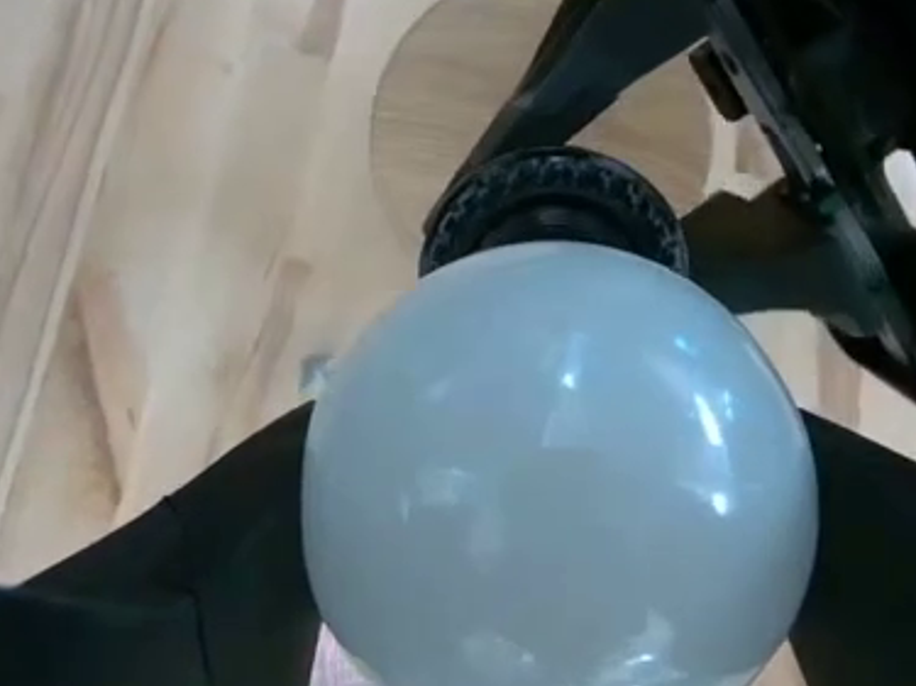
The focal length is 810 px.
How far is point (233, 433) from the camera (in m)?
0.377
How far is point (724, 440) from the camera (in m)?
0.081
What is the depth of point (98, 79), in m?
0.393
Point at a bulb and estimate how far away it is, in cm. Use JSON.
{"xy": [560, 504], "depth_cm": 7.8}
